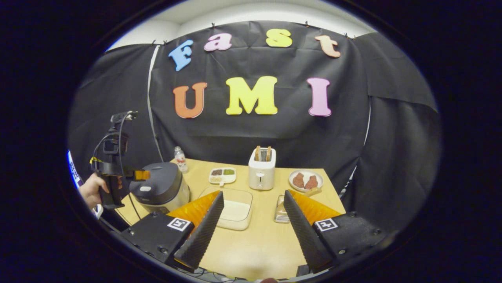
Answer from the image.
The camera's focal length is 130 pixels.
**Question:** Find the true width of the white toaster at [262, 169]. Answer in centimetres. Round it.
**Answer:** 12 cm

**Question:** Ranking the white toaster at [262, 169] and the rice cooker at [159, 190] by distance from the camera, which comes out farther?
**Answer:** the white toaster

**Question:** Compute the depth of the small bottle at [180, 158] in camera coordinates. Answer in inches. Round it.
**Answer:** 27 in

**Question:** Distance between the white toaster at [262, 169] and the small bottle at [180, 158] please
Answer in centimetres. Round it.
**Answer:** 51 cm

